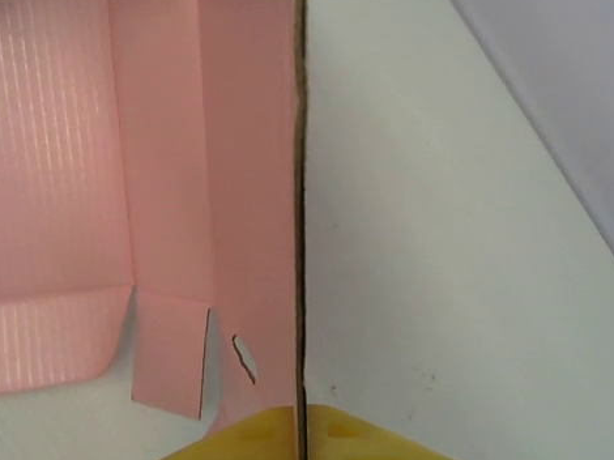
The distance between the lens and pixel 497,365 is 13.5 inches.
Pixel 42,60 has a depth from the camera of 5.8 inches.
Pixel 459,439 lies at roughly 12.0 inches from the camera.
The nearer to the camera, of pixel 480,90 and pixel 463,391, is pixel 463,391.
